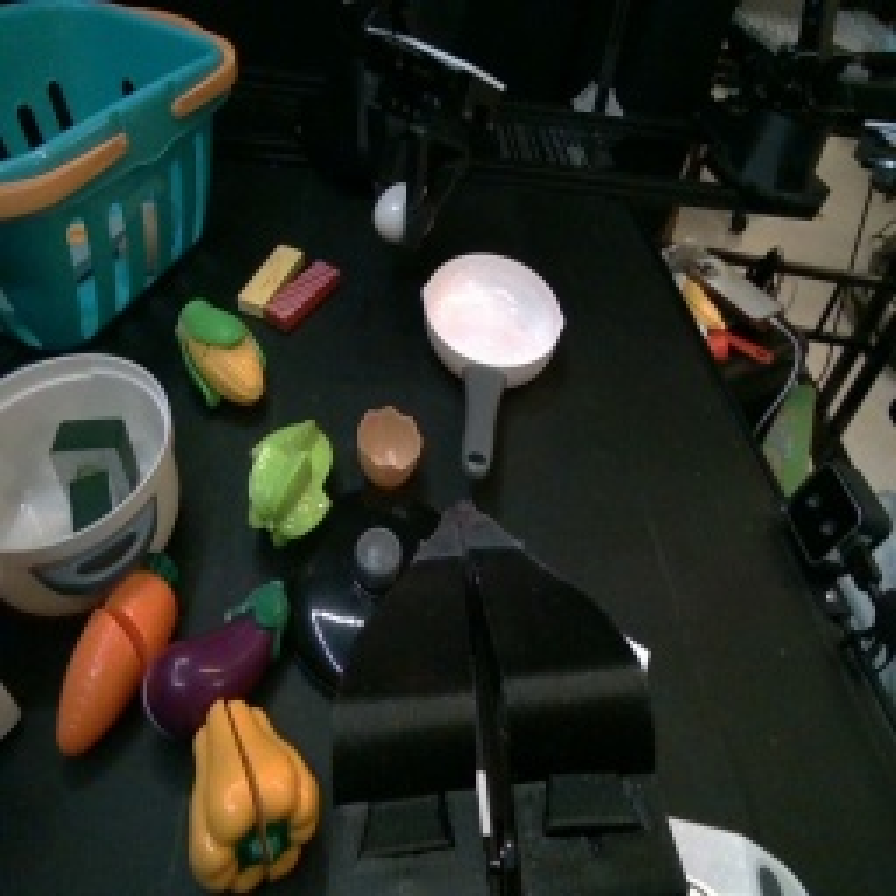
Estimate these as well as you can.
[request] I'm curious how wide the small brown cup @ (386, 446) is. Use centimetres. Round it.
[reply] 4
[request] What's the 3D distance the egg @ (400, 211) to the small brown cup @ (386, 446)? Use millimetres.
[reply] 157
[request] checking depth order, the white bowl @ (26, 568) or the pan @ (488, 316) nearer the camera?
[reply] white bowl
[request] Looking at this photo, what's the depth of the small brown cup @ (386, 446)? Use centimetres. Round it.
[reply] 36
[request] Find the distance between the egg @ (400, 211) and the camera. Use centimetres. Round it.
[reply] 43
